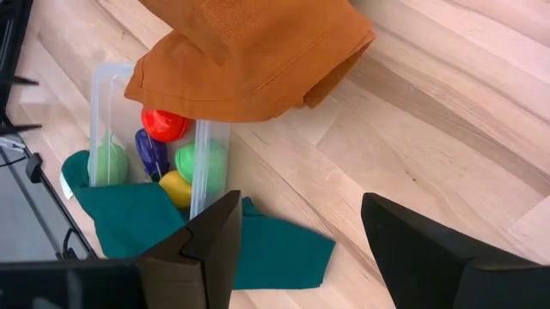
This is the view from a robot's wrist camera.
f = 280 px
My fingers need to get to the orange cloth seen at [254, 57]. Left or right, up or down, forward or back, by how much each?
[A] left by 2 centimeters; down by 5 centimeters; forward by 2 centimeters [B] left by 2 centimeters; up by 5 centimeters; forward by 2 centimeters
B

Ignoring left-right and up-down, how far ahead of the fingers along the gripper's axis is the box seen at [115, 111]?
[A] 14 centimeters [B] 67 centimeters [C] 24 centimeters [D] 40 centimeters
C

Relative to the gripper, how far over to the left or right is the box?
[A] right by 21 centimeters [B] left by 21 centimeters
B

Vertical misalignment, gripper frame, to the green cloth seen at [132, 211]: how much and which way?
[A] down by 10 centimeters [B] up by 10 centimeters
A

